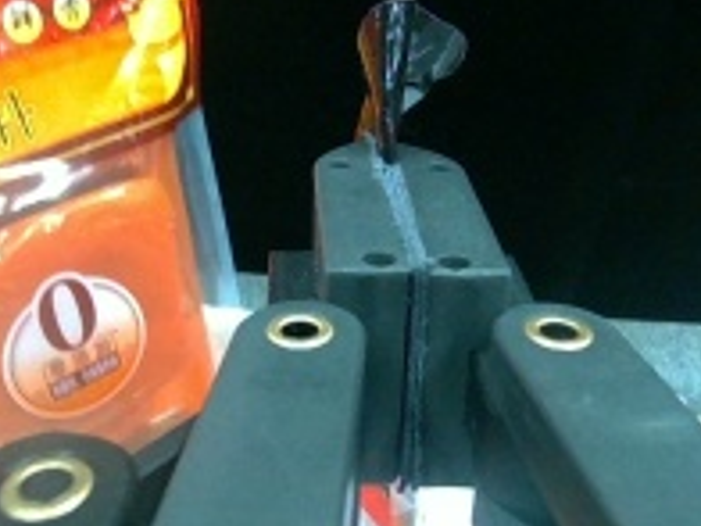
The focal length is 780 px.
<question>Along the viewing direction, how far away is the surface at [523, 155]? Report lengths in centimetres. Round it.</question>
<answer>72 cm</answer>
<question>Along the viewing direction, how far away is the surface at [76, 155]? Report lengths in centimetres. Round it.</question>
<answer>17 cm</answer>
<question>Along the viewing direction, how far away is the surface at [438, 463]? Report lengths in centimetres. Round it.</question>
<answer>9 cm</answer>
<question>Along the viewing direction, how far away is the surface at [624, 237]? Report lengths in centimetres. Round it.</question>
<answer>73 cm</answer>
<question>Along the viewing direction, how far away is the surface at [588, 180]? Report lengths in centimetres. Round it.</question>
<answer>71 cm</answer>
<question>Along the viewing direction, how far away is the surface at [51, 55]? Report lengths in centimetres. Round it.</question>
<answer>17 cm</answer>
